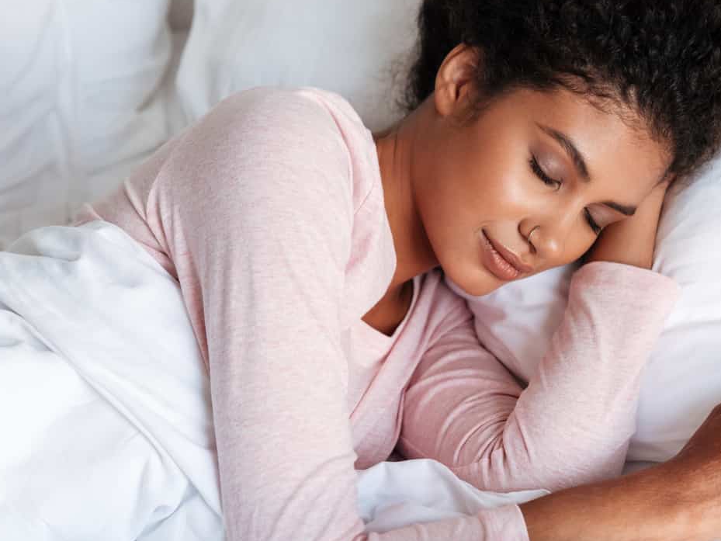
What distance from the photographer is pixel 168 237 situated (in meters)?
1.01

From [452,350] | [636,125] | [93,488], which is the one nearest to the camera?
[93,488]

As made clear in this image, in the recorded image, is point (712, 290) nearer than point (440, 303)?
Yes

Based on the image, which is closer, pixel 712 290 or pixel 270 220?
pixel 270 220

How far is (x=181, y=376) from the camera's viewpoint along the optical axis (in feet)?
3.17

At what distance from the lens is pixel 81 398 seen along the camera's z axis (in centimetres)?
94

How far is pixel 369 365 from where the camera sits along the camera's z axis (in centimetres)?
124

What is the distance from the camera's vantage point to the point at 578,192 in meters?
1.07

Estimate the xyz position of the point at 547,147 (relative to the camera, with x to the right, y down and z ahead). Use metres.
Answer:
(0.18, -0.12, 1.07)

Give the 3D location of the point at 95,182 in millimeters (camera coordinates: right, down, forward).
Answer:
(-398, -132, 1595)

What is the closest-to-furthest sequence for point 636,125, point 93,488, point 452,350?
point 93,488 < point 636,125 < point 452,350

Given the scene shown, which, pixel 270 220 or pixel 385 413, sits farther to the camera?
pixel 385 413

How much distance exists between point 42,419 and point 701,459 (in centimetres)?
59

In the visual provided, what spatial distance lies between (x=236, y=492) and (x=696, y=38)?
25.4 inches

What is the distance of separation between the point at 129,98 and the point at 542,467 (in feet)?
3.02

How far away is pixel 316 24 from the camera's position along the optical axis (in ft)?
4.93

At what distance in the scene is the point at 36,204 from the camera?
1.51m

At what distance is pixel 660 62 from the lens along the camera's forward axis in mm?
1080

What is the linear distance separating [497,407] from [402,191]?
10.6 inches

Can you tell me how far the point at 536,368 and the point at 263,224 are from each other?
0.44 m

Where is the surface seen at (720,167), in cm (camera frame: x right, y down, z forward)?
(39, -11, 117)

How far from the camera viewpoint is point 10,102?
1.48m

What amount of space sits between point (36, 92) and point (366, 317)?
0.61 meters
